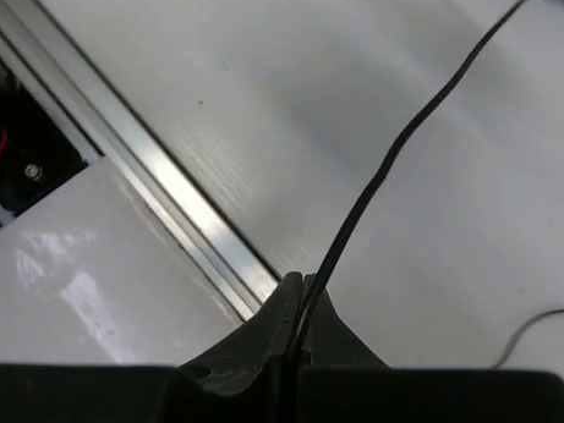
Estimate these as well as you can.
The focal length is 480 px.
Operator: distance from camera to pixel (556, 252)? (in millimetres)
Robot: Pixel (556, 252) sits about 372 millimeters away.
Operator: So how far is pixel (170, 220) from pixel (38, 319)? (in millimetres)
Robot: Around 117 millimeters, point to point.
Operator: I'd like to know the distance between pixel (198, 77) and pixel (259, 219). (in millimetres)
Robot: 138 millimeters or so.
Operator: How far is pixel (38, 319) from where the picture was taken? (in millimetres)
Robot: Roughly 360 millimeters.
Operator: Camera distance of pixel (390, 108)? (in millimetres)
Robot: Around 411 millimeters.
